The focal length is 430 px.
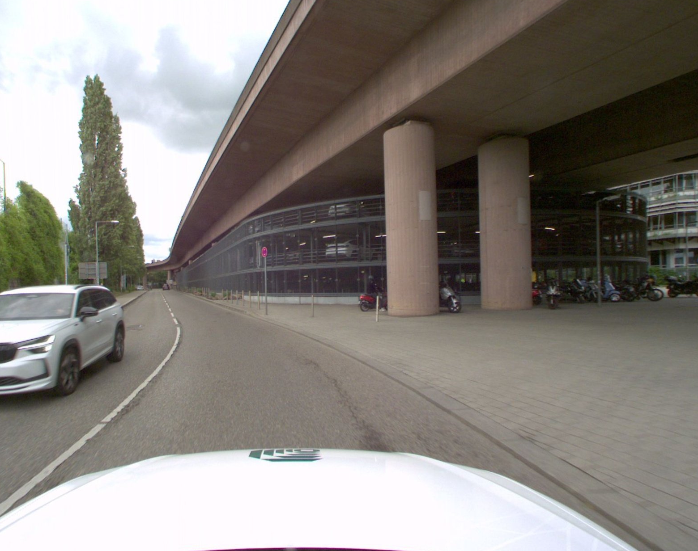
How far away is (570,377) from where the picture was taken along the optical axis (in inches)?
252

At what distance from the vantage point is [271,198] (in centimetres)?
3270

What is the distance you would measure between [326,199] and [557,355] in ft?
88.2

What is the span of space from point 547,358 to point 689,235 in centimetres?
5776

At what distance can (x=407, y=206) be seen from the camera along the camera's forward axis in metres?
17.4

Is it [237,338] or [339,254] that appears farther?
[339,254]

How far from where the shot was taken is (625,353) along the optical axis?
8.07m

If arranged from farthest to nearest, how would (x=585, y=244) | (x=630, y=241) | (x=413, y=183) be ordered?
(x=630, y=241) > (x=585, y=244) > (x=413, y=183)

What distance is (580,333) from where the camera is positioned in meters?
10.7

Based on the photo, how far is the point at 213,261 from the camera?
54.0 meters

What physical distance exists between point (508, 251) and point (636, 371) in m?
13.3

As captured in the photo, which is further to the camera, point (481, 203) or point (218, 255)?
point (218, 255)

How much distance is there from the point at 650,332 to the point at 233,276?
34003 mm

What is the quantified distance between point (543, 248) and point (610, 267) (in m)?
4.33

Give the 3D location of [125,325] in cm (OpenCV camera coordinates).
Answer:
(-508, 112, 911)

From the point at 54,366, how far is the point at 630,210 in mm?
31895

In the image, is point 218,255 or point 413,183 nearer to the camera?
point 413,183

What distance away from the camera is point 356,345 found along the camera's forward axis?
9.69 m

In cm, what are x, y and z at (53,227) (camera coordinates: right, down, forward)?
(-2114, -342, 2795)

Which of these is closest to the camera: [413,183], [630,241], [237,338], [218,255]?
[237,338]

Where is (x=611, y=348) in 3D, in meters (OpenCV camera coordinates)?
(4.52, 1.30, 8.54)

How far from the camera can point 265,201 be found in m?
34.1

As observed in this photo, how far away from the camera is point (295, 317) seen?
17.7 metres
